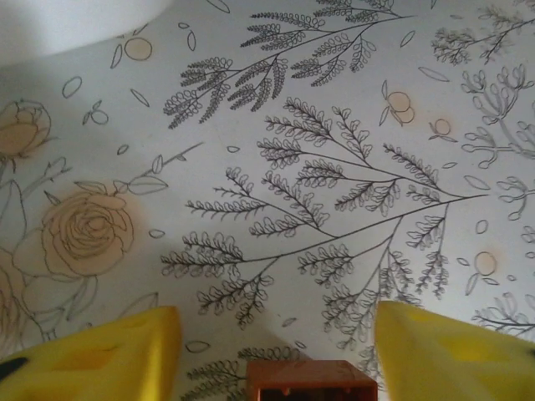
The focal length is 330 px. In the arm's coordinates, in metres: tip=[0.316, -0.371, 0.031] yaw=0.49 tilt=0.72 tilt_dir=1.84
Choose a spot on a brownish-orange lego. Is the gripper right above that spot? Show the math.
Brownish-orange lego: at (310, 379)
Going straight down, the gripper lands at: (270, 316)
Error right in the picture ≈ 0.007 m
Error up in the picture ≈ -0.014 m
Picture right, in the arm's axes = (cos(yaw), sin(yaw)) = (cos(0.49), sin(0.49)) = (0.882, 0.471)
Picture up, in the arm's axes = (-sin(yaw), cos(yaw)) = (-0.471, 0.882)
Move = error right × picture right + error up × picture up = 0.007 × (0.882, 0.471) + (-0.014) × (-0.471, 0.882) = (0.013, -0.009) m
Goal = tip + move = (0.316, -0.371) + (0.013, -0.009) = (0.329, -0.380) m
Length of the move = √(0.013² + (-0.009)²) = 0.016 m
Lined up (within 0.02 m)? 0.016 < 0.02, so yes
